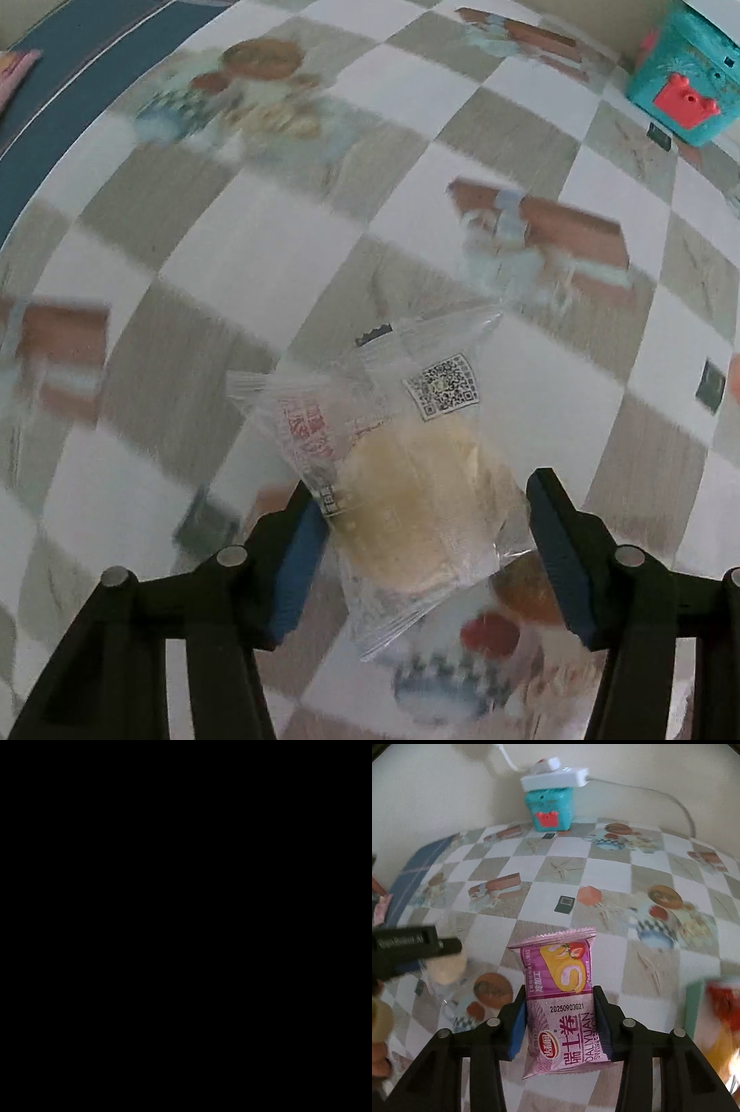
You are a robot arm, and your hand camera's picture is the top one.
Q1. Report the depth value at the checkered tablecloth at (361,108).
A1. roughly 18.0 centimeters

Q2. Say the depth of the point at (728,180).
A2. roughly 19.9 centimeters

Q3. I want to know how far the point at (719,368) is from the checkered tablecloth at (361,108).
A3. roughly 23.5 centimeters

Q4. the point at (358,159) further than 30 centimeters from cam
A4. no

Q5. Determine the distance from the point at (556,381) to the point at (90,542).
A5. roughly 20.8 centimeters

